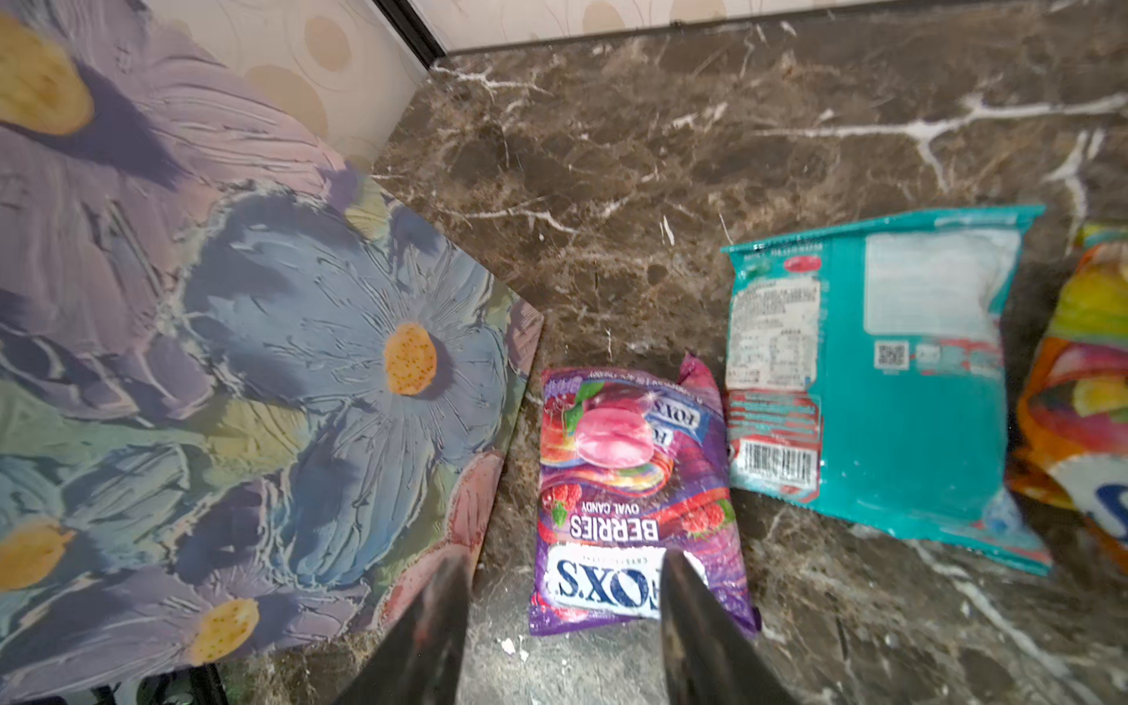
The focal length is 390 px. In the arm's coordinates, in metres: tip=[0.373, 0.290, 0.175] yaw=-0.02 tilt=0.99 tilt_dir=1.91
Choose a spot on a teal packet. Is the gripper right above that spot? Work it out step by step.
Teal packet: pixel (863, 373)
Where the gripper would land: (693, 555)
Error right in the image: about 0.097 m
Error up in the image: about 0.074 m
Image right, in the arm's axes = (cos(yaw), sin(yaw)) = (cos(-0.02), sin(-0.02)) = (1.000, -0.020)
Image up, in the arm's axes = (-sin(yaw), cos(yaw)) = (0.020, 1.000)
Move = error right * image right + error up * image up = 0.097 * (1.000, -0.020) + 0.074 * (0.020, 1.000) = (0.098, 0.072) m
Target = tip + move = (0.373, 0.290) + (0.098, 0.072) = (0.471, 0.362) m
Distance to move = sqrt(0.098^2 + 0.072^2) = 0.122 m
Lined up (within 0.02 m)? 0.122 >= 0.02, so no
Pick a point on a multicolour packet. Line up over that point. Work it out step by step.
Multicolour packet: pixel (632, 432)
Where the gripper would land: (693, 555)
Error right in the image: about -0.017 m
Error up in the image: about 0.060 m
Image right, in the arm's axes = (cos(yaw), sin(yaw)) = (cos(-0.02), sin(-0.02)) = (1.000, -0.020)
Image up, in the arm's axes = (-sin(yaw), cos(yaw)) = (0.020, 1.000)
Move = error right * image right + error up * image up = -0.017 * (1.000, -0.020) + 0.060 * (0.020, 1.000) = (-0.016, 0.060) m
Target = tip + move = (0.373, 0.290) + (-0.016, 0.060) = (0.357, 0.350) m
Distance to move = sqrt((-0.016)^2 + 0.060^2) = 0.062 m
Lined up to begin with (within 0.02 m)? 0.062 >= 0.02, so no
